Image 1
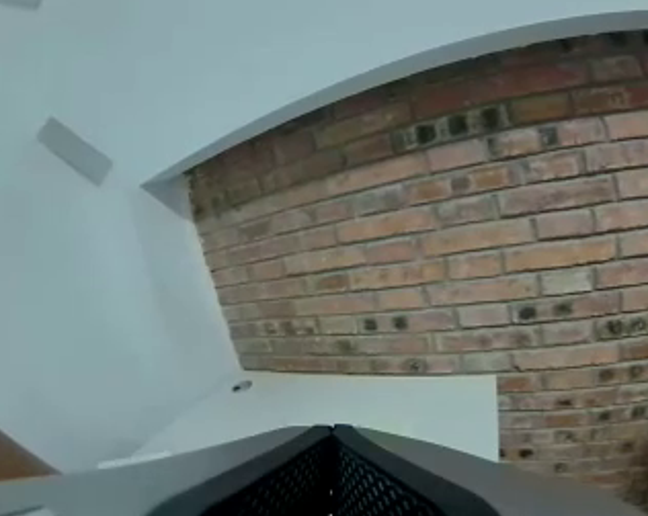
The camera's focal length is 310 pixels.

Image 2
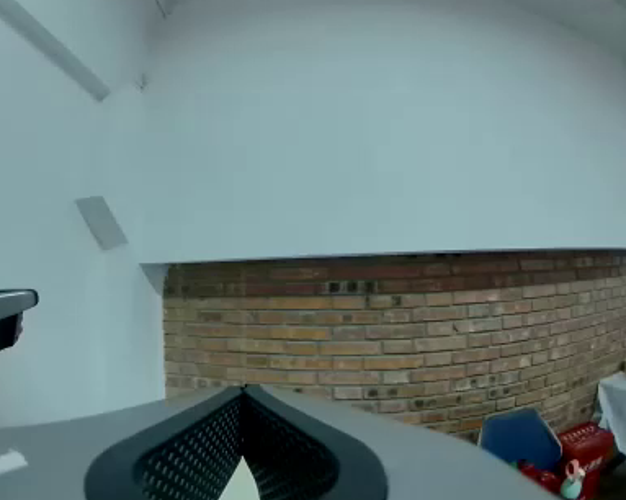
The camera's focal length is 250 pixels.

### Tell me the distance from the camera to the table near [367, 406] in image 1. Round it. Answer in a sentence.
From where the picture was taken, the table near [367, 406] in image 1 is about 26in away.

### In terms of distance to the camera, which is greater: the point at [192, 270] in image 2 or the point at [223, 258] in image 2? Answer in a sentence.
Of the point at [192, 270] in image 2 and the point at [223, 258] in image 2, the one with the larger depth is the point at [192, 270] in image 2.

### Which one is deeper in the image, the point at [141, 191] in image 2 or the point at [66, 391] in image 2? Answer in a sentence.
For the point at [66, 391] in image 2 versus the point at [141, 191] in image 2, the deeper object is the point at [141, 191] in image 2.

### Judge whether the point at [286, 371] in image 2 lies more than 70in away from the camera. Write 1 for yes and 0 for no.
0

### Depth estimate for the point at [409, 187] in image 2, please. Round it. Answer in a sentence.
The z-distance from the camera to the point at [409, 187] in image 2 is 34in.

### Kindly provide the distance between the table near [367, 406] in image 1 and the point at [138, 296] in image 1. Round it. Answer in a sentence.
A straight line from the table near [367, 406] in image 1 to the point at [138, 296] in image 1 would be 27in long.

